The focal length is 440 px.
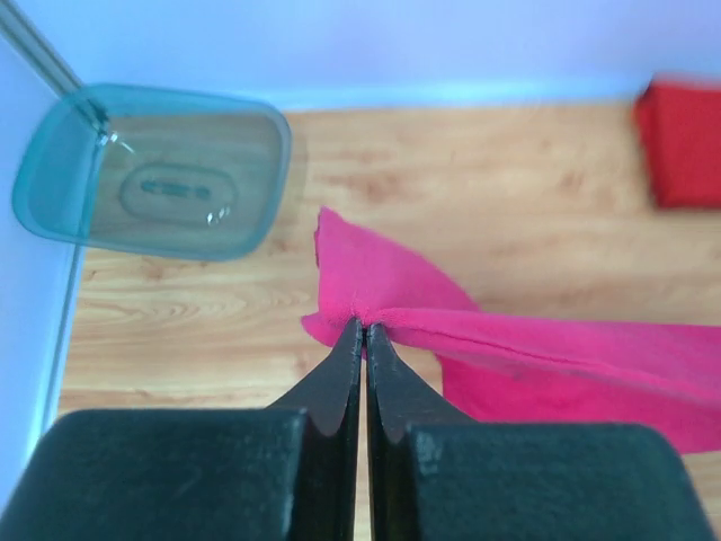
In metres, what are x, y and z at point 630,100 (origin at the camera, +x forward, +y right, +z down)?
(0.715, 0.431, -0.284)

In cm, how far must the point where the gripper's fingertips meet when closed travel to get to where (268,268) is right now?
50.1

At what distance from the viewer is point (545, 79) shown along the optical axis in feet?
2.333

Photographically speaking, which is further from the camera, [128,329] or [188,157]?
[188,157]

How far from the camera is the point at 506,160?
682mm

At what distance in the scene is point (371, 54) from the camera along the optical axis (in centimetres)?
65.4

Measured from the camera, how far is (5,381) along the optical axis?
0.543 meters

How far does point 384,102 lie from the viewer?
2.360 ft

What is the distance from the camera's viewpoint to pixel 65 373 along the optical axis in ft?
1.914

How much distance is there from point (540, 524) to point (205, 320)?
24.60 inches

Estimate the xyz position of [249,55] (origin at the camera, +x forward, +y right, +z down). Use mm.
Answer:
(643, -175, -321)

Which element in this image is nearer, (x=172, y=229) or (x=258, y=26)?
(x=258, y=26)

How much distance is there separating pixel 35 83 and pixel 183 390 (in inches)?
19.29

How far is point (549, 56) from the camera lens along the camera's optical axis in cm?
67.2

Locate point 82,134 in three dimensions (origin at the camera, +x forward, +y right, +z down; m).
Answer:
(0.687, -0.451, -0.220)

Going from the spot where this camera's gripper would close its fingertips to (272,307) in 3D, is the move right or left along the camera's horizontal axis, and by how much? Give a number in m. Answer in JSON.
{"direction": "left", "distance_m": 0.132}

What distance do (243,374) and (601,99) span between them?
704 mm

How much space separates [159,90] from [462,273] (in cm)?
53.0

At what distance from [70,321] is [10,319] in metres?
0.065

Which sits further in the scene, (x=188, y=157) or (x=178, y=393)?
(x=188, y=157)

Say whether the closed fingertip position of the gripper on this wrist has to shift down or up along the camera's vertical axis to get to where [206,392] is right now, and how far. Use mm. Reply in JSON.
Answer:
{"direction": "down", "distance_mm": 136}

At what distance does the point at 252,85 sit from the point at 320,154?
0.525 ft

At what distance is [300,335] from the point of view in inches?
23.50

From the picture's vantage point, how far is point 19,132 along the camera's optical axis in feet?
1.951

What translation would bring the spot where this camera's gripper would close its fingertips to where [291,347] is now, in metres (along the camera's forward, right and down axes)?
(0.443, -0.102, 0.079)
